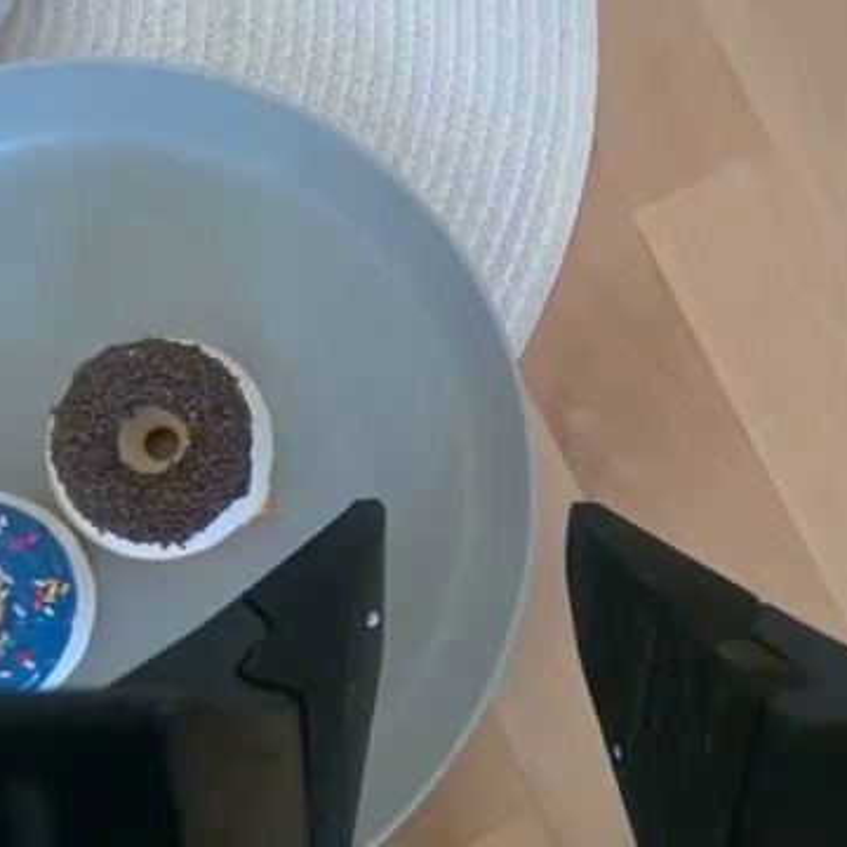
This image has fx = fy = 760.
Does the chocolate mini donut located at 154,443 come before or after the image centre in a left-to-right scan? Before.
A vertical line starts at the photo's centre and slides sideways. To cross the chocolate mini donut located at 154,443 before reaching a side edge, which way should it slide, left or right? Left.
